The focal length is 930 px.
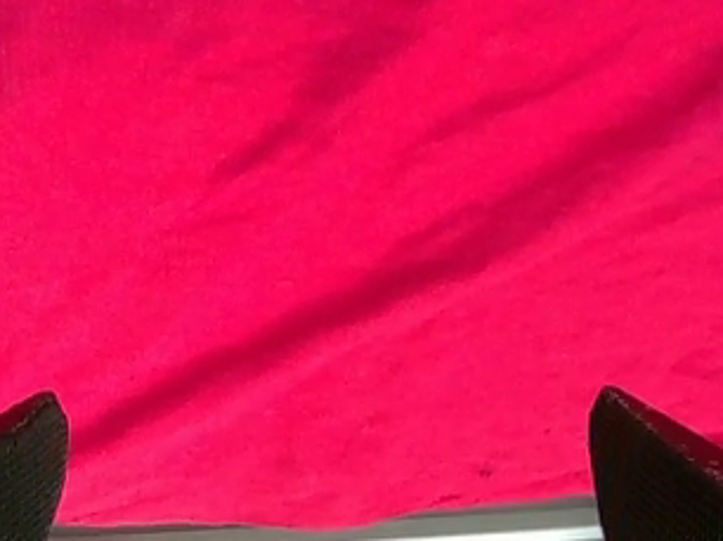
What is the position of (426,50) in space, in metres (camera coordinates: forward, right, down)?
(0.223, 0.015, -0.052)

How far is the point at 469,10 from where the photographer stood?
22.0cm

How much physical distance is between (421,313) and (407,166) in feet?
0.169

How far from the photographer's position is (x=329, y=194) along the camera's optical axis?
0.782 ft

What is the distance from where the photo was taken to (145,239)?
0.744 ft

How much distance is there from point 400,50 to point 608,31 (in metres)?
0.058

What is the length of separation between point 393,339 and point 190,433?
66mm

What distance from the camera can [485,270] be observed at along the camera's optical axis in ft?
0.889

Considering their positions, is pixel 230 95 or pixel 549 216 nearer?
pixel 230 95

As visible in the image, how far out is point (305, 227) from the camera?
242 millimetres

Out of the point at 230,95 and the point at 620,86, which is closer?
the point at 230,95

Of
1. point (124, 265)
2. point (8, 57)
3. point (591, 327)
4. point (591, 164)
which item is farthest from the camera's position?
point (591, 327)

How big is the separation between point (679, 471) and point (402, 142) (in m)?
0.141

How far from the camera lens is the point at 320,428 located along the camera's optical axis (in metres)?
0.291

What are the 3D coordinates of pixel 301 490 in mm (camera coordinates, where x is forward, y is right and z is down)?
(305, -20, 73)

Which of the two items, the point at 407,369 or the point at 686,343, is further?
the point at 686,343

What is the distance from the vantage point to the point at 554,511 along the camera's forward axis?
382 mm

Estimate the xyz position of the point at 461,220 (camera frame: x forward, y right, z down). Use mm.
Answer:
(259, 28, -14)

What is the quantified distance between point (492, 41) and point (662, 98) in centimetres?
6.1

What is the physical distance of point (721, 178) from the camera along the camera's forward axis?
0.288 meters

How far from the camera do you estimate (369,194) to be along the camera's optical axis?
0.796 ft

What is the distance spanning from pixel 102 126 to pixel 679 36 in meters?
0.151

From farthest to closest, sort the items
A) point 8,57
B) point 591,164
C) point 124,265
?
point 591,164
point 124,265
point 8,57
